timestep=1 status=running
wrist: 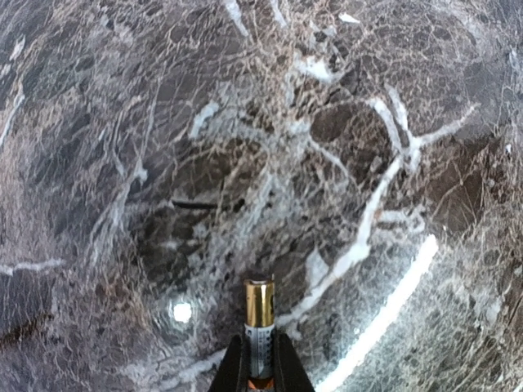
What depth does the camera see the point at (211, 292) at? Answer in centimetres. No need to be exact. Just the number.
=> 10
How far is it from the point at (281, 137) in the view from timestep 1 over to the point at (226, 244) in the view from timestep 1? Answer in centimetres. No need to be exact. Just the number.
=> 4
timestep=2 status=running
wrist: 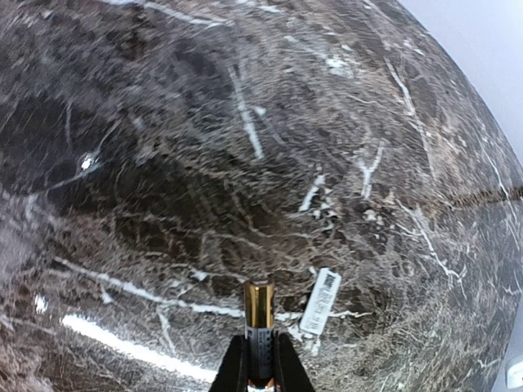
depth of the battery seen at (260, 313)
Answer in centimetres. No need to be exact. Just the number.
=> 9
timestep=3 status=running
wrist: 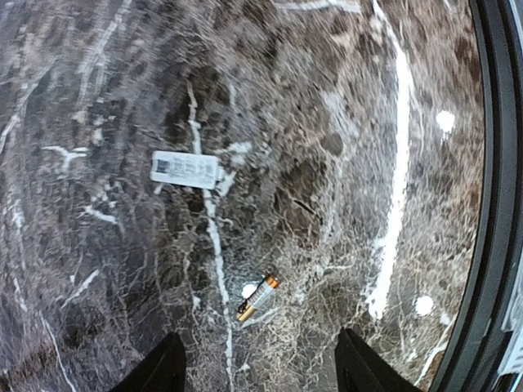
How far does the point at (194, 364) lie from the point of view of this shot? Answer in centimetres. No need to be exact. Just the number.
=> 8
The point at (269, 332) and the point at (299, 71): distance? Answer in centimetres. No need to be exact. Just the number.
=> 20
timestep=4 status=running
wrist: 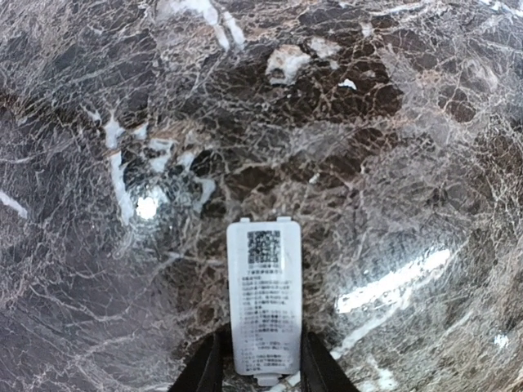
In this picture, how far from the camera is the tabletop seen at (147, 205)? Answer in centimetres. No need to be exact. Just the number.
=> 9
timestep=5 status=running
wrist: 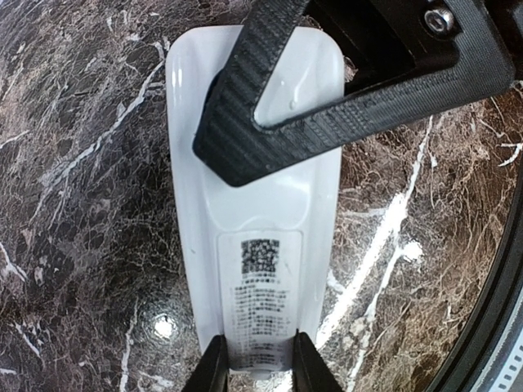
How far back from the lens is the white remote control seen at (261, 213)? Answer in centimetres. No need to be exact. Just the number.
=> 7
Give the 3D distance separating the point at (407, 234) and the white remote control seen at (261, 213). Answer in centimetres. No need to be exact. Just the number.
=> 16
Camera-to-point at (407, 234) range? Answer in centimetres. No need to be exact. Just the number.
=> 18
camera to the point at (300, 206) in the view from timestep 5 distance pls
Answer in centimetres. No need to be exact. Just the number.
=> 7
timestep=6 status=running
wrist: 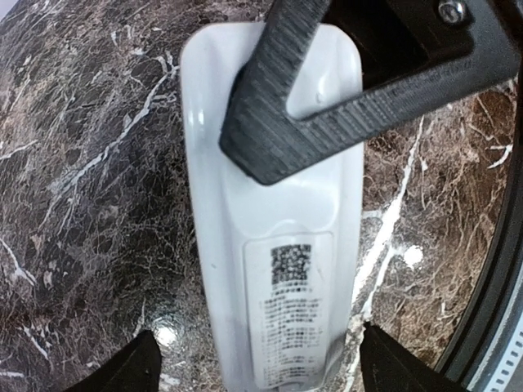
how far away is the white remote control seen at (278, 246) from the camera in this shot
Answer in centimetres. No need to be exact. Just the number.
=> 7
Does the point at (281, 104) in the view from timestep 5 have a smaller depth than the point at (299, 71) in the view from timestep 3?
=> yes
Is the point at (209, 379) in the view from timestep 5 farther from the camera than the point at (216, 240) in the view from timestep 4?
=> no
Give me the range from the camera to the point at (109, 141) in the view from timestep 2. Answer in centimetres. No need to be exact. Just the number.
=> 18
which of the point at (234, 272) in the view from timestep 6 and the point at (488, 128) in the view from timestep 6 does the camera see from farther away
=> point at (488, 128) in the view from timestep 6
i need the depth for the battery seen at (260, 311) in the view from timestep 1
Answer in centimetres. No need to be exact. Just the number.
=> 9
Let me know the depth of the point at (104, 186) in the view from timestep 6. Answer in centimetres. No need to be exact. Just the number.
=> 21
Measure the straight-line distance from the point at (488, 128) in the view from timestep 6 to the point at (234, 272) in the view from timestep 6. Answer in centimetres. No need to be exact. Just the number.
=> 30
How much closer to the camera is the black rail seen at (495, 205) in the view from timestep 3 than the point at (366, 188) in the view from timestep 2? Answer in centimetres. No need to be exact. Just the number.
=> 9
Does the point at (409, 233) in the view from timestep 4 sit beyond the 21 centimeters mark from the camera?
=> no
